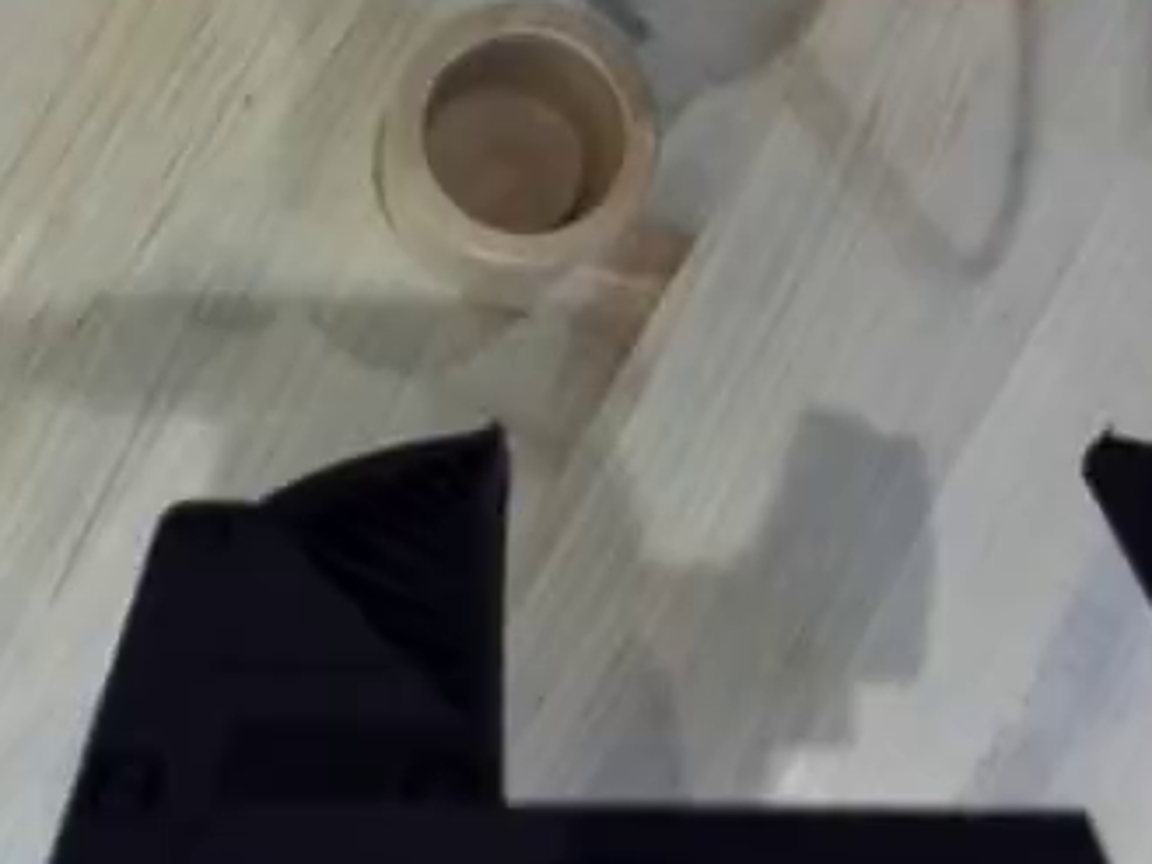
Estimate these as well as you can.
For my lab report, what is the width of the tan-brown wooden cup? (Unit: meters)
Answer: 0.058 m.
